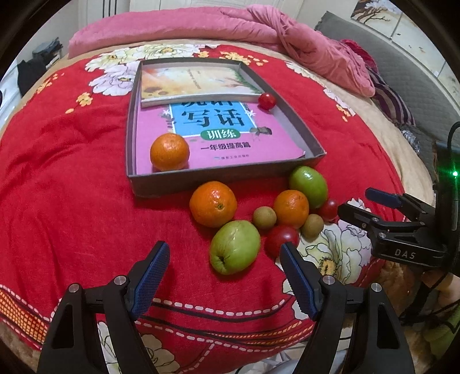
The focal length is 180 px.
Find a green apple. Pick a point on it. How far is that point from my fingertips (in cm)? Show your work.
Where the fingertips would meet: at (226, 243), depth: about 13.1 cm
Green apple: at (235, 246), depth: about 13.0 cm
Forward = object depth - fingertip depth = 13.0 - 13.1 = -0.1 cm
Right of the fingertips: about 0.7 cm
Down from the fingertips: about 0.2 cm
Straight-line distance = sqrt(forward^2 + right^2 + down^2) = sqrt((-0.1)^2 + 0.7^2 + 0.2^2) = 0.7 cm
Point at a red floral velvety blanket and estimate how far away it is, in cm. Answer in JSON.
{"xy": [79, 233], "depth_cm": 12.1}
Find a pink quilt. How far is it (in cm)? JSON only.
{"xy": [320, 59], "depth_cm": 46.2}
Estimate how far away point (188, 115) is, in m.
0.220
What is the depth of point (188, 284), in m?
0.133
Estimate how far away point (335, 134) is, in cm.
29.7
